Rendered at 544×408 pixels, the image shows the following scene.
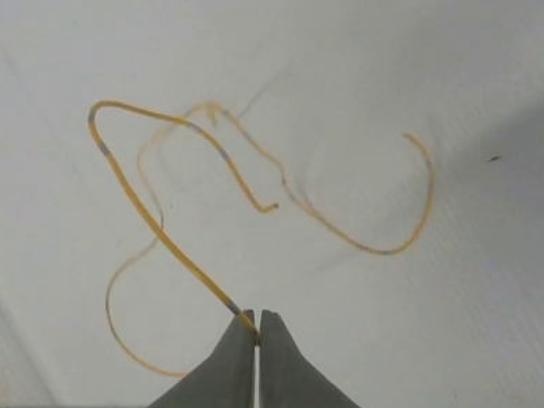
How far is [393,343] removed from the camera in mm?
278

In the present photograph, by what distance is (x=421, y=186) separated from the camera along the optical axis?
0.242 metres

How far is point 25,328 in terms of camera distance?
0.630 m

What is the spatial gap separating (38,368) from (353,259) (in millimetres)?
527

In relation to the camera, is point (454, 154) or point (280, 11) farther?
point (280, 11)

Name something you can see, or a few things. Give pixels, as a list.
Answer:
- yellow strand (155,224)

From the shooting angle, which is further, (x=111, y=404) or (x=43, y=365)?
(x=43, y=365)

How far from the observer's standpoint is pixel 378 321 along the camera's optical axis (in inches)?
11.05

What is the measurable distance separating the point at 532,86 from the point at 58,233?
41.2 centimetres

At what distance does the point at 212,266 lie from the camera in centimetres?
35.7

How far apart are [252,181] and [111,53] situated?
5.25 inches

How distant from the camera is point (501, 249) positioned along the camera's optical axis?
0.226 m

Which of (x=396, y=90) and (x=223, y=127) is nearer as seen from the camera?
(x=396, y=90)

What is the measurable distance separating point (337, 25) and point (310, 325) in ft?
0.540

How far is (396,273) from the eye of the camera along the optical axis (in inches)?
10.41

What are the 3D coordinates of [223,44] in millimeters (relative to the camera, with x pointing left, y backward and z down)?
(26, -292, -83)

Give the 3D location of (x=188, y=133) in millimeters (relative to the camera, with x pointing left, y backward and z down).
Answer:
(50, -330, -42)

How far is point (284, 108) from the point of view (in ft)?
0.914
